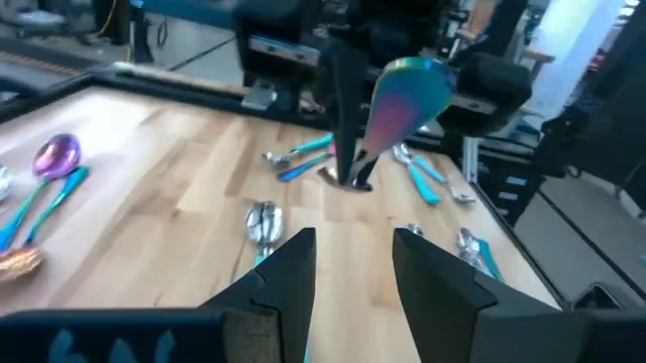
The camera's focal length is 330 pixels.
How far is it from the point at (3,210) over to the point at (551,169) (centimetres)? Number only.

96

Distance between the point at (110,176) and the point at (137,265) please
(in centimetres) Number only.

16

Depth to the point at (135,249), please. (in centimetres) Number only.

31

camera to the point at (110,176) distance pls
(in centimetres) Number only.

40

